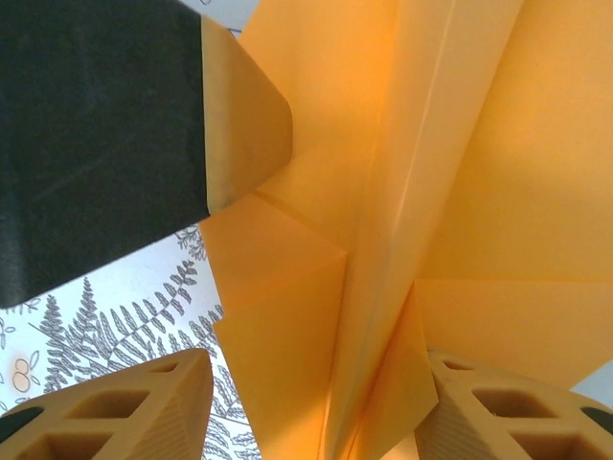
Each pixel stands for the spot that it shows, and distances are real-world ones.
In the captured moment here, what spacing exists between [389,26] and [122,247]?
85 millimetres

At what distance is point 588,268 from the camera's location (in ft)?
0.310

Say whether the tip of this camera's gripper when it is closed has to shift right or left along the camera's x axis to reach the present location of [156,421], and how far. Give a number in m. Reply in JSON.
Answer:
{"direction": "left", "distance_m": 0.026}

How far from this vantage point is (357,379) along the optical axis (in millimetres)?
91

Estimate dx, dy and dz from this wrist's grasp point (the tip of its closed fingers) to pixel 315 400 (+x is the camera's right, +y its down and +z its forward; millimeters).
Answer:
(2, 14, 13)

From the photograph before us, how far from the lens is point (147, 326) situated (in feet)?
0.440

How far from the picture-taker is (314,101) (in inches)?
4.18

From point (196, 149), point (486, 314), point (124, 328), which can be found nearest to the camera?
point (196, 149)

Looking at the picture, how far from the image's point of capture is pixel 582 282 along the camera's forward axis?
9.5cm

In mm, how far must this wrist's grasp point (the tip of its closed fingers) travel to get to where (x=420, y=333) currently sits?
28

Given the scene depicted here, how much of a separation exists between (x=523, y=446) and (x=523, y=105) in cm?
7.6

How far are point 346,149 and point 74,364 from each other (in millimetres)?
131

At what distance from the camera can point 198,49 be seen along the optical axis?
2.55 inches

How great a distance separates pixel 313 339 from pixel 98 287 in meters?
0.088

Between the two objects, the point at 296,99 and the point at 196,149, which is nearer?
the point at 196,149

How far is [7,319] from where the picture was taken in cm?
15.3

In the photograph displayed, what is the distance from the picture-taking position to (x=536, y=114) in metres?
0.093

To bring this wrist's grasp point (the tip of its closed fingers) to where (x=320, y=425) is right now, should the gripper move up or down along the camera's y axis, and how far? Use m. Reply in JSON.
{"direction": "down", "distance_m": 0.023}

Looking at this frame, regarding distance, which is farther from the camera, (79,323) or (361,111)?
(79,323)

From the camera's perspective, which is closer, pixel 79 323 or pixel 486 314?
pixel 486 314

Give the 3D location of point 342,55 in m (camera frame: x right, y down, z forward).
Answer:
(0.010, -0.048, 0.103)

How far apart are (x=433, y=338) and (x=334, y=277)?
0.100ft

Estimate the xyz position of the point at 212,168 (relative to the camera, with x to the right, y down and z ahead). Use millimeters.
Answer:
(-18, -11, 70)

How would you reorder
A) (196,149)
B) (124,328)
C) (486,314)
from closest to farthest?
(196,149), (486,314), (124,328)

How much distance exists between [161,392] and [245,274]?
0.146 feet

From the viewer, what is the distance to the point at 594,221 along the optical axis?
0.305 ft

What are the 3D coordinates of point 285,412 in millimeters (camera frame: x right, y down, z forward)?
(-6, 51, 105)
